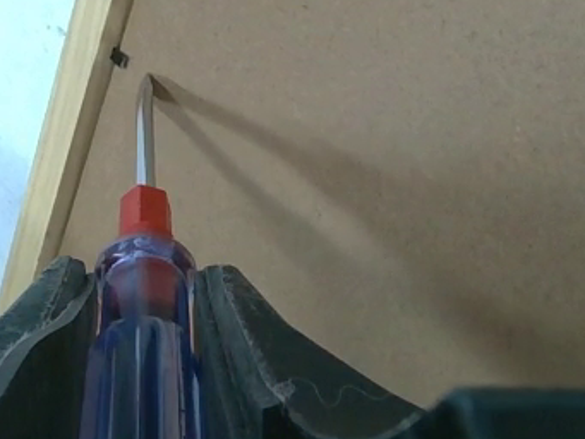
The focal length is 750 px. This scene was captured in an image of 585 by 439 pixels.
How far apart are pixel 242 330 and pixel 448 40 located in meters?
0.095

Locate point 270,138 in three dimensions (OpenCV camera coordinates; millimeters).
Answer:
(-7, -22, 201)

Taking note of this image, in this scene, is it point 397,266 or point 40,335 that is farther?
point 397,266

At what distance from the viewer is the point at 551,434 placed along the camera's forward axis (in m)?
0.035

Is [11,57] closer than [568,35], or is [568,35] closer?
[568,35]

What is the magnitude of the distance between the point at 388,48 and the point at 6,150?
0.162 meters

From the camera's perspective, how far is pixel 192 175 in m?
0.219

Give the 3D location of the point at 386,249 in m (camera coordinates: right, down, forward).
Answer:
(0.022, 0.007, 0.188)

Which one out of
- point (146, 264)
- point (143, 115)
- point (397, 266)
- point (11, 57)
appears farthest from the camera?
point (11, 57)

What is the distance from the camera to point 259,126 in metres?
0.203

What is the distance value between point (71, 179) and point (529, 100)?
15.3cm

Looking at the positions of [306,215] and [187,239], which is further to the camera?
[187,239]

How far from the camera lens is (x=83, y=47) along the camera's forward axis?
23.0 centimetres

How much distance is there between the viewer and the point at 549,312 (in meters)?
0.170

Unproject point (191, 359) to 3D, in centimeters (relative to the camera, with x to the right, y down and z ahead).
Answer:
(-1.7, 2.3, 12.5)

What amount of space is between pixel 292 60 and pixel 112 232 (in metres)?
0.091

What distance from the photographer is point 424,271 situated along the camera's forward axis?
0.184 meters

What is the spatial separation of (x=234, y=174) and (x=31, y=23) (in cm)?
10.3

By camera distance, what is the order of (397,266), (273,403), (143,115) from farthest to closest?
(143,115)
(397,266)
(273,403)

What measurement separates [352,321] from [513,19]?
0.082m

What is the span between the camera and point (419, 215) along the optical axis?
0.596ft

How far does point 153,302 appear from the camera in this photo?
0.432 ft

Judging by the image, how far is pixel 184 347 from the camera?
12.6cm
